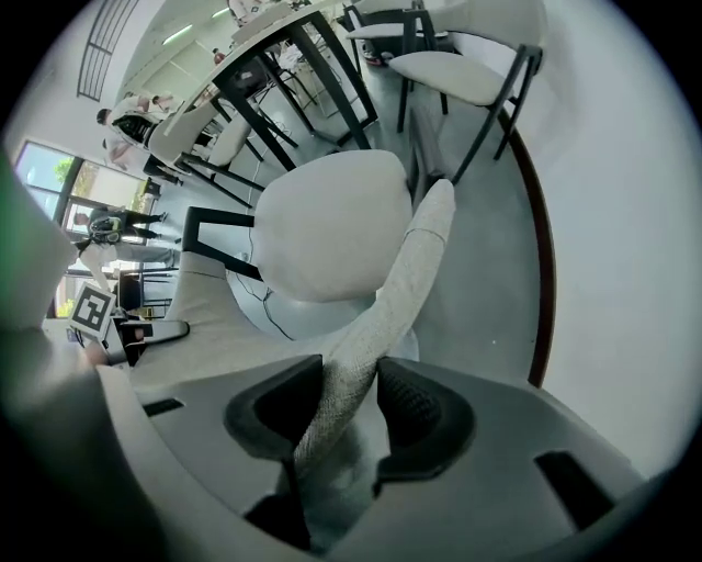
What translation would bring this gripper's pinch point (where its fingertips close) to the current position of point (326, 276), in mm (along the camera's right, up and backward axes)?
(-51, 57, -248)

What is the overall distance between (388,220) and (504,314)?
2.255ft

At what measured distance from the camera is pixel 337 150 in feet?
2.64

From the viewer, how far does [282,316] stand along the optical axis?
35.48 inches

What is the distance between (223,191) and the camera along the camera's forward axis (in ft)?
2.52

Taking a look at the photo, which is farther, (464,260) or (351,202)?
(464,260)

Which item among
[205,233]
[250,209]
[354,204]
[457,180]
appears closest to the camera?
[354,204]

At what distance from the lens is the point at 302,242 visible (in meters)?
0.37

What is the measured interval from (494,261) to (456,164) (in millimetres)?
511

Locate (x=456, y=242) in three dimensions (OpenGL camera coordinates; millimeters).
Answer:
(452, 156, -646)

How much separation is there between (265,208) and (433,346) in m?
0.80

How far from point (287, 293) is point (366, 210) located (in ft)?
0.88

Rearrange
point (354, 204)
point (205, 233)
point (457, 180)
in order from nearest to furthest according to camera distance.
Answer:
point (354, 204) → point (457, 180) → point (205, 233)

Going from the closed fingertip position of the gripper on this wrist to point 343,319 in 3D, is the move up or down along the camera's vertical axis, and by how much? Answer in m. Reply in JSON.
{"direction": "down", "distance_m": 0.150}

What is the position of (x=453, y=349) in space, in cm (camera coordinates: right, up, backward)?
(43.4, -31.0, -62.0)

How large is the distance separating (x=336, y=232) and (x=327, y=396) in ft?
1.00

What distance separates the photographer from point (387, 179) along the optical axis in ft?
0.92

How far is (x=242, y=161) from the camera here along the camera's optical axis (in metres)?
1.15

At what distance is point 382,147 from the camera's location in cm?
77.1

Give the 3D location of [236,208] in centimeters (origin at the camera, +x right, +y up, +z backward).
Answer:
(-92.2, 55.3, -109.6)

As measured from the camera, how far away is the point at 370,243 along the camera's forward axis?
1.050 feet

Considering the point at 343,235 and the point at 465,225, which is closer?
the point at 343,235

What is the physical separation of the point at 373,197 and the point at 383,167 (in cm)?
5.9

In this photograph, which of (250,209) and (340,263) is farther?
(250,209)

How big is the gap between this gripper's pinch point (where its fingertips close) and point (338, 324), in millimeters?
709

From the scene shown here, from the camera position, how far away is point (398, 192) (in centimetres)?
29.0

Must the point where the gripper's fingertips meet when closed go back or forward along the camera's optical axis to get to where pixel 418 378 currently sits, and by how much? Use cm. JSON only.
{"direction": "back", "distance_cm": 4.2}
